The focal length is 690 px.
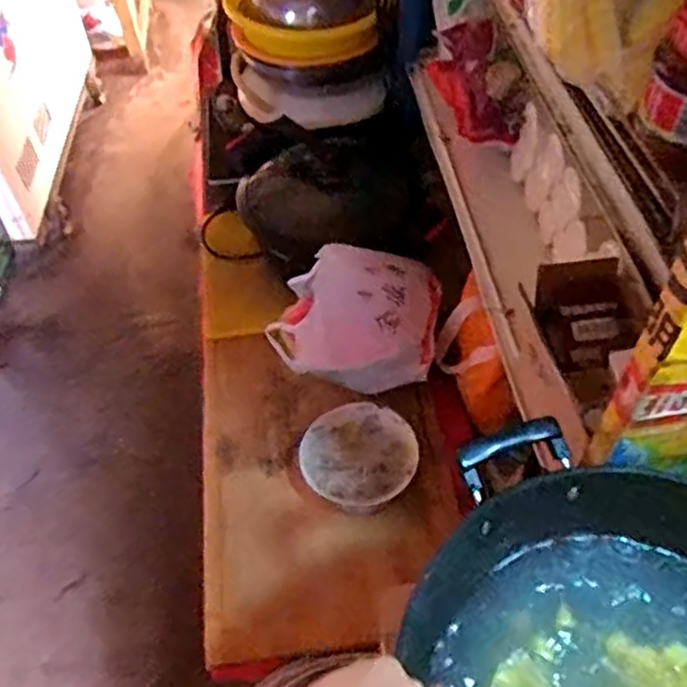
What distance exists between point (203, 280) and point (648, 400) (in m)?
1.05

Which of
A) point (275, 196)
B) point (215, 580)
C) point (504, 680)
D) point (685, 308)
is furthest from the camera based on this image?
point (275, 196)

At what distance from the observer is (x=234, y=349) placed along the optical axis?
4.135 feet

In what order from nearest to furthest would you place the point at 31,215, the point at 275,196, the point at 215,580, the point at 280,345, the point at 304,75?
1. the point at 215,580
2. the point at 280,345
3. the point at 275,196
4. the point at 304,75
5. the point at 31,215

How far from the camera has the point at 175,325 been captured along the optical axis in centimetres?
213.1

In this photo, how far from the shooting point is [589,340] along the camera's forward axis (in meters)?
0.72

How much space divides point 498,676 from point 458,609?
6.4 centimetres

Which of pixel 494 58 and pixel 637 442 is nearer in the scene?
pixel 637 442

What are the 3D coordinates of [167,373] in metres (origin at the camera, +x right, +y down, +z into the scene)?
(-0.517, 0.091, 2.048)

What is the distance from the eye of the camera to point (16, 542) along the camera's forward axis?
173.8 centimetres

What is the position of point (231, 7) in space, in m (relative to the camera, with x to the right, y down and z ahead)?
(-0.235, -0.704, 1.501)

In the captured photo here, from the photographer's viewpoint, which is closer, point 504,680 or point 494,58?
point 504,680

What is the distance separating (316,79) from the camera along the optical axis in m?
1.58

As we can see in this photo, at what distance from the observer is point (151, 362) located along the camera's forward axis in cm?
207.6

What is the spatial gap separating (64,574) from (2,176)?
1.21 metres

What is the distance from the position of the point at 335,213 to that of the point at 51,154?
1.25 m

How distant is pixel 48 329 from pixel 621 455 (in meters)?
2.24

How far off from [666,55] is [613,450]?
1.007 feet

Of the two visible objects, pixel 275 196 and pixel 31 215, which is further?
pixel 31 215

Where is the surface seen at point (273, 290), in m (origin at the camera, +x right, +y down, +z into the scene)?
(-0.150, -0.111, 1.492)

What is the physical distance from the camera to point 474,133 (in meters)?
1.12

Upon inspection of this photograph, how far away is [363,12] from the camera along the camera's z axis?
1.47 meters

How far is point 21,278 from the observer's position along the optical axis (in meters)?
2.30
